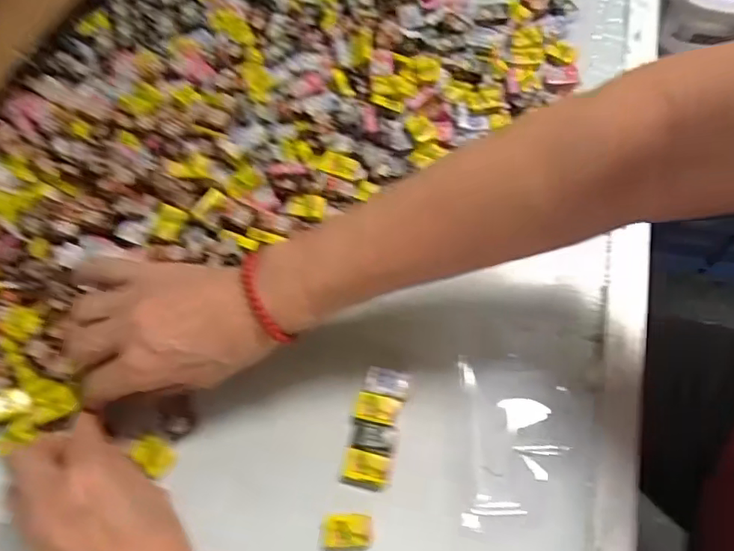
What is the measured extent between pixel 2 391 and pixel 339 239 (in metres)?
0.247

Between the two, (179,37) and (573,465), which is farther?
(179,37)

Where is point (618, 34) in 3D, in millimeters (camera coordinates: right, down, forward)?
(217, -208, 487)

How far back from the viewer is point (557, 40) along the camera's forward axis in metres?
0.477

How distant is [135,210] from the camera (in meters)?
0.399

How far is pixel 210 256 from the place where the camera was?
0.396 metres

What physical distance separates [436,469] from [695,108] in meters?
0.235

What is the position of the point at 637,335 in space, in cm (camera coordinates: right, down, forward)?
(17.9, 4.0, 37.3)

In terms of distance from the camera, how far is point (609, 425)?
0.346m

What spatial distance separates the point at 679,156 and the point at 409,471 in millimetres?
224

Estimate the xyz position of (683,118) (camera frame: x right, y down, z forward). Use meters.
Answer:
(0.129, -0.064, 0.228)

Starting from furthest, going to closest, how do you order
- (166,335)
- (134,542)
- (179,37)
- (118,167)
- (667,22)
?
(667,22)
(179,37)
(118,167)
(166,335)
(134,542)

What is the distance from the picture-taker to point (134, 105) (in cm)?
44.0

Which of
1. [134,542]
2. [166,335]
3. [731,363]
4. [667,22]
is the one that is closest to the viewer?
[134,542]

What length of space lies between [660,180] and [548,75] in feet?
0.817

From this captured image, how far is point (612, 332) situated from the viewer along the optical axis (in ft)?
1.226

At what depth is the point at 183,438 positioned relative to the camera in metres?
0.358

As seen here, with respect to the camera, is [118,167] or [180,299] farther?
[118,167]

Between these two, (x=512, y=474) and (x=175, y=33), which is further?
(x=175, y=33)

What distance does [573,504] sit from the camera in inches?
13.03

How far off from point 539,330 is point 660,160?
0.161 m

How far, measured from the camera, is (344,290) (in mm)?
301

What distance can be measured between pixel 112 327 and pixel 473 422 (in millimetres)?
216
